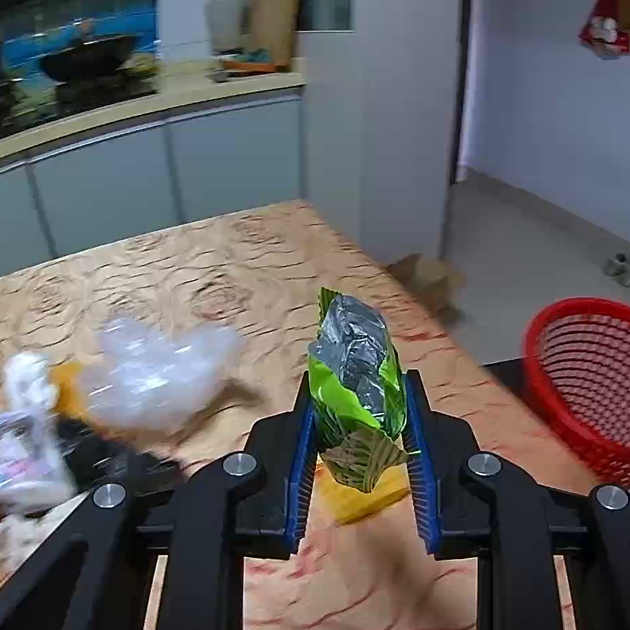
the green packet grasp width (cm): 2.1
less depth (the red basket vs the green packet): green packet
real distance the green packet at (358,397) to the red basket at (615,382) (cm): 45.2
